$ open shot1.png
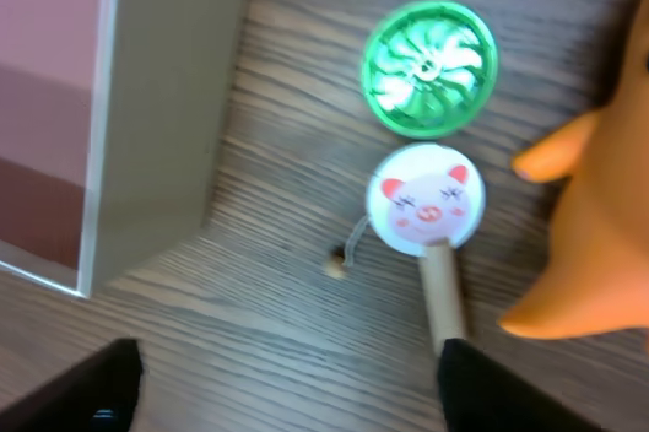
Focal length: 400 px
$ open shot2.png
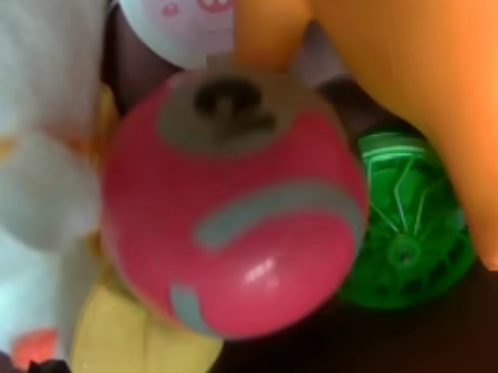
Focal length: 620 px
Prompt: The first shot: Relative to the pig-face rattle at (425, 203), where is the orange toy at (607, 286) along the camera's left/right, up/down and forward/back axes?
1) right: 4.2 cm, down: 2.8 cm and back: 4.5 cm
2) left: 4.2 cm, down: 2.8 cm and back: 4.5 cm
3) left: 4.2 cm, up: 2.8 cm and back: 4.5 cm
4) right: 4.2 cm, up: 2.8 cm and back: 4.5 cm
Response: 1

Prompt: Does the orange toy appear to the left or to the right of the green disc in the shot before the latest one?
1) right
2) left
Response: 1

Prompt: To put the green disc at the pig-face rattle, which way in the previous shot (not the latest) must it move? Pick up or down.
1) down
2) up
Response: 1

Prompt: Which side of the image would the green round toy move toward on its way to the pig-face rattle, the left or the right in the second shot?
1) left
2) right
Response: 1

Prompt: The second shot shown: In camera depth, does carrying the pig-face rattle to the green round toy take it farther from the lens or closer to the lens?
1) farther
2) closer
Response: 1

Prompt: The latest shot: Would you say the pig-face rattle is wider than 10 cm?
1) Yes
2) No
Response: 2

